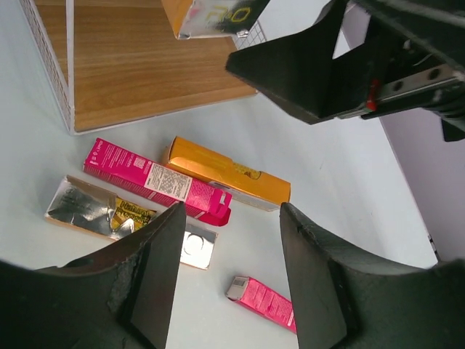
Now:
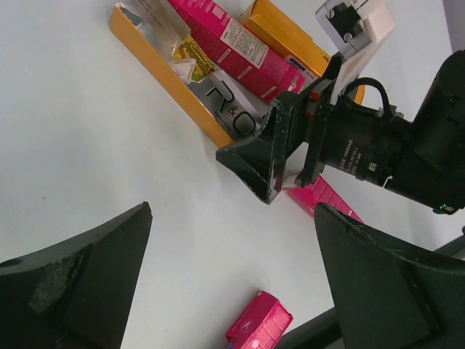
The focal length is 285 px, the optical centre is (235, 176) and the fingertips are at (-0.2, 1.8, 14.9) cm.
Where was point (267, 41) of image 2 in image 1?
[189, 173]
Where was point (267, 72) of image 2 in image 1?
[194, 202]
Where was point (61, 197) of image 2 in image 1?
out of view
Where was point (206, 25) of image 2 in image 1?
[129, 178]
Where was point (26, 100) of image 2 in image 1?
out of view
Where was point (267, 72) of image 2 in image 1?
[193, 202]
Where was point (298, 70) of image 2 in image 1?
[223, 190]
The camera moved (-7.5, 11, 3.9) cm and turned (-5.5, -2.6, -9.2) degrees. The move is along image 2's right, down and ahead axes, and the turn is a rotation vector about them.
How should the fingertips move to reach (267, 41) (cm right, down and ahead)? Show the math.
In image 1: (189, 173)
Lens distortion: small
Without the rotation = (189, 173) rotated by (5.5, 2.6, 9.2) degrees = (205, 139)
Shift in y = 139 - 41 = 98 px
Pixels from centre = 139 - 176 = -37 px
Depth = (focal length * move down - pixels from centre * move ahead) / shift = (285 * 11 - (-37) * 3.9) / 98 = (3135 - (-144.3)) / 98 = 3279.3 / 98 = 33.5 cm
Right of the camera ≈ 3.8 cm
Down from the camera ≈ -16.1 cm
Offset = (right, down, depth) - fingertips = (3.8, -16.1, 33.5) - (-0.2, 1.8, 14.9) = (4.0, -17.9, 18.6) cm
Between the fingers? no
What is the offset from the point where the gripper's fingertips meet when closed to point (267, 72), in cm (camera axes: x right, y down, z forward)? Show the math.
In image 1: (194, 202)
Lens distortion: small
Without the rotation = (194, 202) rotated by (5.5, 2.6, 9.2) degrees = (206, 169)
Shift in y = 169 - 72 = 97 px
Pixels from centre = 169 - 176 = -7 px
Depth = (focal length * move down - pixels from centre * move ahead) / shift = (285 * 11 - (-7) * 3.9) / 97 = (3135 - (-27.3)) / 97 = 3162.3 / 97 = 32.6 cm
Right of the camera = (x - centre x) * depth / focal length = (267 - 235) * 32.6 / 285 = 3.7 cm
Down from the camera = (y - centre y) * depth / focal length = (72 - 176) * 32.6 / 285 = -11.9 cm
Offset = (right, down, depth) - fingertips = (3.7, -11.9, 32.6) - (-0.2, 1.8, 14.9) = (3.9, -13.7, 17.7) cm
Between the fingers? no
